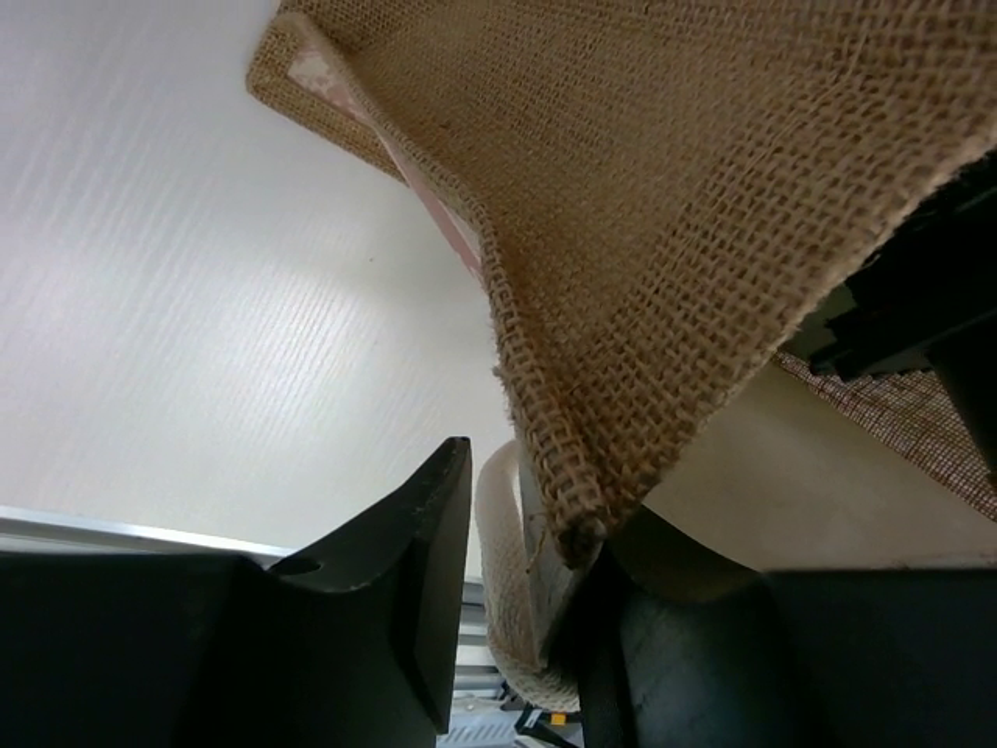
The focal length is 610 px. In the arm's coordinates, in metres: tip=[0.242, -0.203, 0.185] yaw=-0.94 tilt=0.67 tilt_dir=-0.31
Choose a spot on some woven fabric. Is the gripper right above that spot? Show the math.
Woven fabric: at (673, 172)
Going straight down, the gripper lands at: (307, 263)
Gap right in the image ≈ 0.008 m
Gap up in the image ≈ 0.071 m
Image right, in the arm's axes = (cos(yaw), sin(yaw)) = (cos(-0.94), sin(-0.94)) = (0.590, -0.808)
Image up, in the arm's axes = (-sin(yaw), cos(yaw)) = (0.808, 0.590)
Move = gap right * image right + gap up * image up = 0.008 * (0.590, -0.808) + 0.071 * (0.808, 0.590) = (0.062, 0.035) m
Target = tip + move = (0.242, -0.203) + (0.062, 0.035) = (0.304, -0.168) m
Length of the move = sqrt(0.062^2 + 0.035^2) = 0.071 m
Lined up (within 0.02 m)? 0.071 >= 0.02, so no
